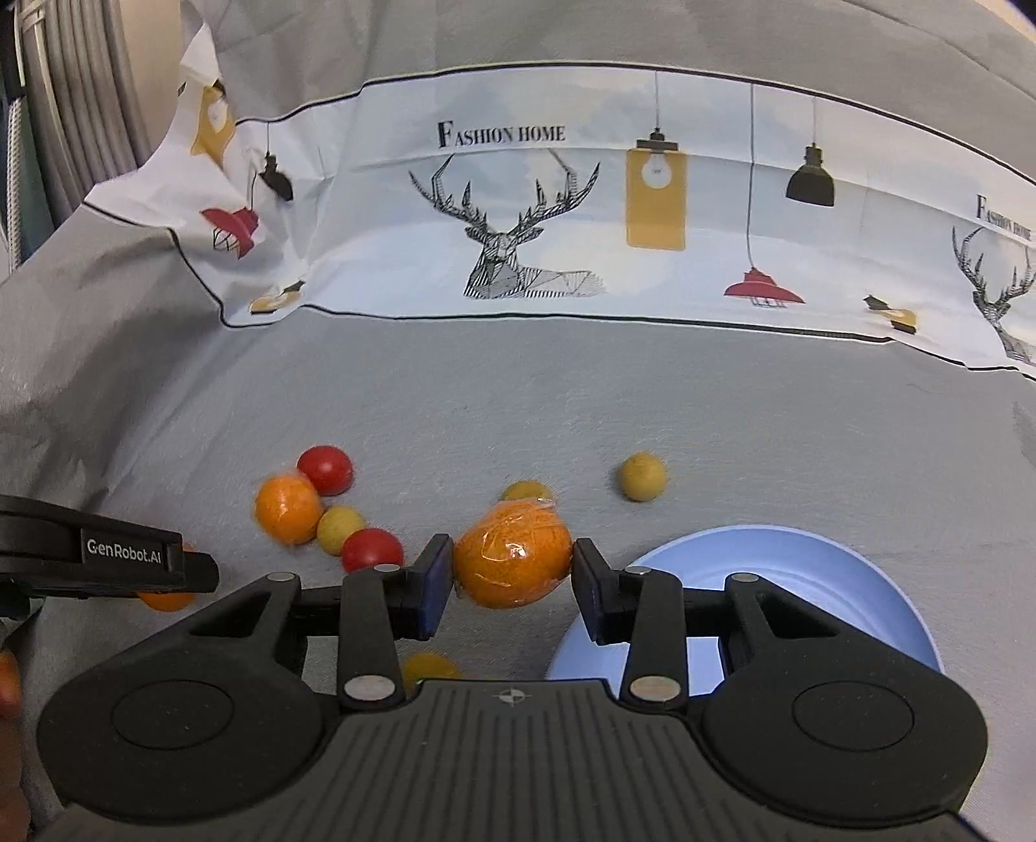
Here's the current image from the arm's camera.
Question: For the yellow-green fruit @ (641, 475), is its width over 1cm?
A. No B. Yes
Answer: B.

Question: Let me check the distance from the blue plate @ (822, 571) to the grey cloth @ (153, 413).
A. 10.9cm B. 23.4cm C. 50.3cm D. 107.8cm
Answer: C.

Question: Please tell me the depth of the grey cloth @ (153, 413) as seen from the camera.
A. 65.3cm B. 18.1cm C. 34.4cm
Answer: C.

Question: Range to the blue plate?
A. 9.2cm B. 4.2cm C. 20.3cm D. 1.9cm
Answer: C.

